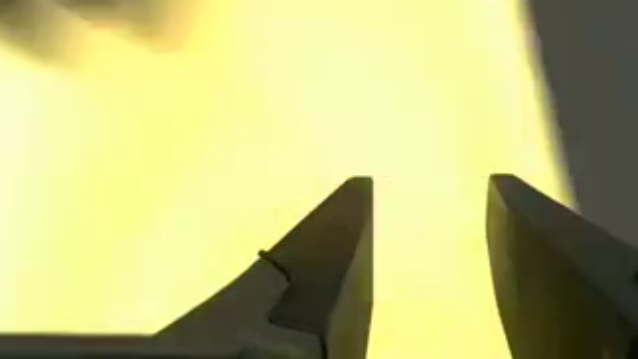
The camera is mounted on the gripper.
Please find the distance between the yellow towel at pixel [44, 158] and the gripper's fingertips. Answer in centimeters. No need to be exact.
About 12 cm.

